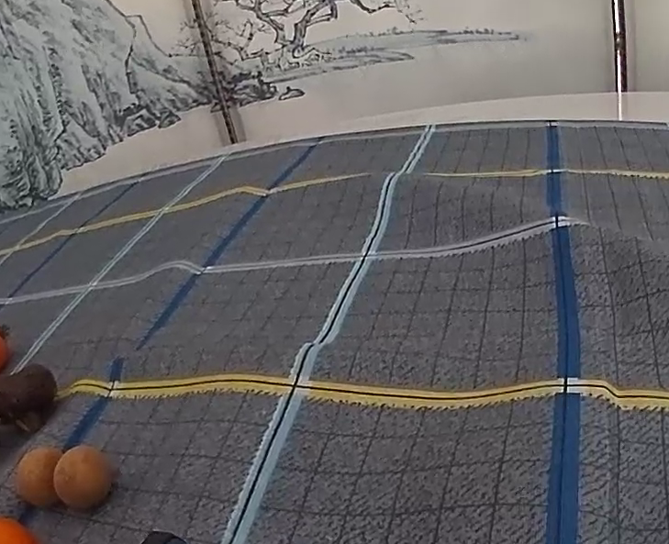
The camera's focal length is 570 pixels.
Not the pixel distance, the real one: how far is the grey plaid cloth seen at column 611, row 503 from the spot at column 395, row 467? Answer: Around 2.8 in, point to point.
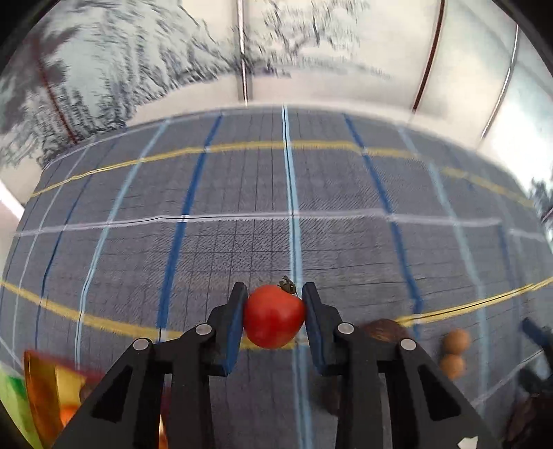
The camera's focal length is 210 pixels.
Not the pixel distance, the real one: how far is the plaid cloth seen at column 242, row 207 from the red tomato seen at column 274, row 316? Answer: Around 4.9 in, point to point.
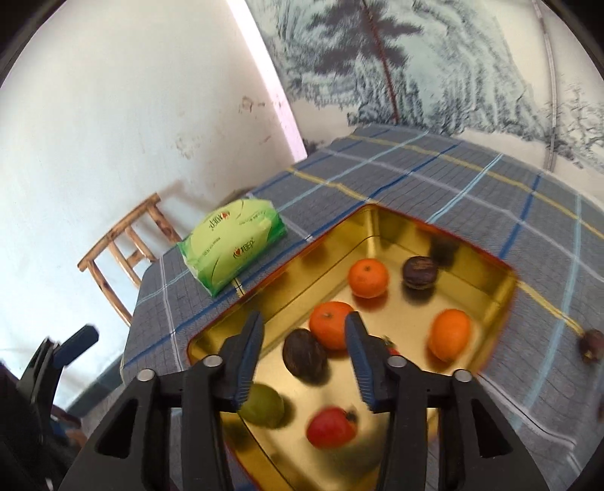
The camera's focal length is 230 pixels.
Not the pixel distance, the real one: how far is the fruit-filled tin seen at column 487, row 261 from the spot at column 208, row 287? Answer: Around 11.7 in, point to point.
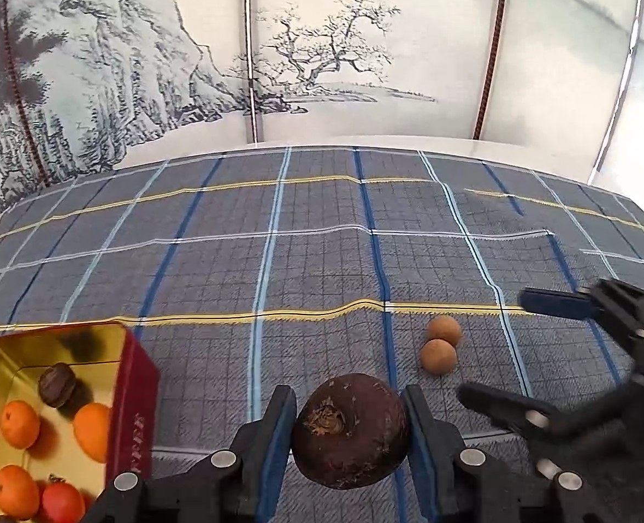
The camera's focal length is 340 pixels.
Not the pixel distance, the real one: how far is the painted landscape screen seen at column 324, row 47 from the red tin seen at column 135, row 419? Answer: Around 25.5 in, point to point.
